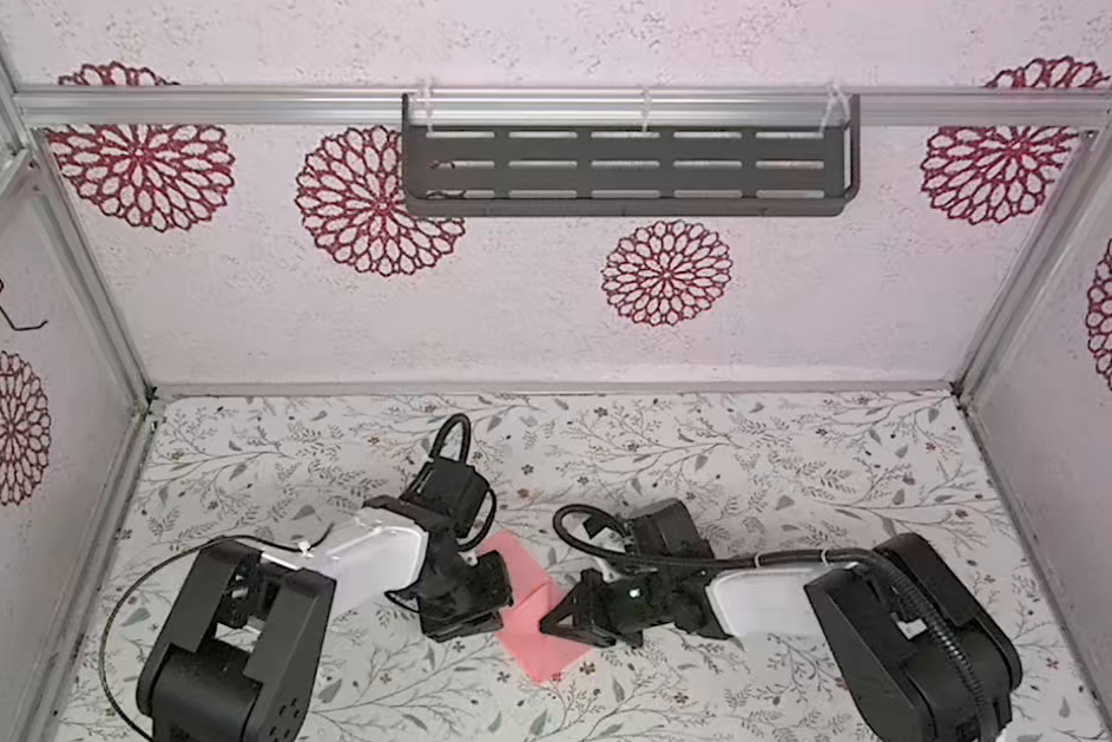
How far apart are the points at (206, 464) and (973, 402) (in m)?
1.082
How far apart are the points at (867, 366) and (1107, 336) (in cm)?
31.1
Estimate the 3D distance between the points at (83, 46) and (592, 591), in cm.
77.6
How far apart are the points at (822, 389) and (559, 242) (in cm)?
44.3
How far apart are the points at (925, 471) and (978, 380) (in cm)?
19.4
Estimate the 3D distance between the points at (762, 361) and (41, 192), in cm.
94.7
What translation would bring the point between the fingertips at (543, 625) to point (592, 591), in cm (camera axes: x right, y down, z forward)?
4.9, -5.0, -8.3
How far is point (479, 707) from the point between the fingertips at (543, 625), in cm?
12.0
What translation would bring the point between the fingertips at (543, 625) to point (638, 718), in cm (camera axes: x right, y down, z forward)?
9.9, 8.7, -6.8
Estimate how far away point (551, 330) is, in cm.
122.0
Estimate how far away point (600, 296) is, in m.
1.183
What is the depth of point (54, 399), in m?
1.062
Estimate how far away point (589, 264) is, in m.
1.138
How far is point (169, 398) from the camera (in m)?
1.241
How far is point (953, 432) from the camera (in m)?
1.191
